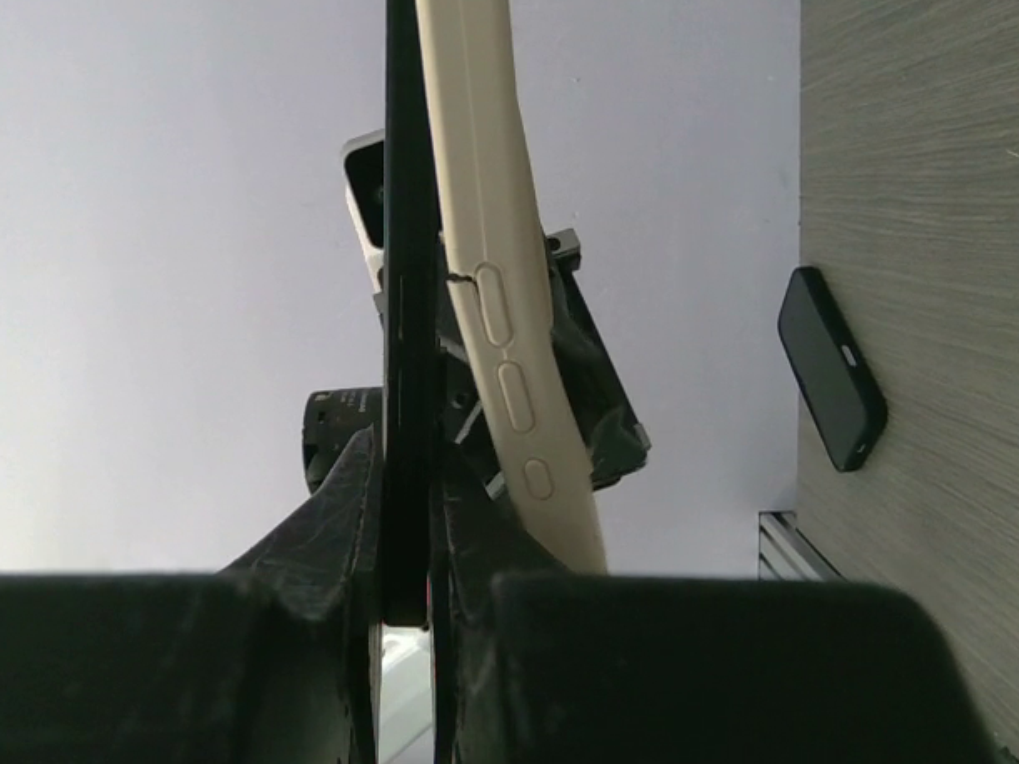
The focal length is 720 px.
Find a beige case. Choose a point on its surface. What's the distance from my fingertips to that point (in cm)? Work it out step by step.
Where the fingertips would meet: pixel (409, 453), depth ≈ 14.9 cm
Beige case: pixel (496, 247), depth ≈ 9.7 cm
Ahead = object depth − fingertip depth = 9.7 − 14.9 = -5.2 cm
Right of the fingertips ≈ 1.3 cm
Down from the fingertips ≈ -3.4 cm
Distance = √(ahead² + right² + down²) = √((-5.2)² + 1.3² + (-3.4)²) = 6.3 cm
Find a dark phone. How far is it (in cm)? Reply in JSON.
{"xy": [839, 389], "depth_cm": 49.3}
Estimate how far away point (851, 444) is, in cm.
48.6
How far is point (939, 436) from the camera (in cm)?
40.4
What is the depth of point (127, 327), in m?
0.717
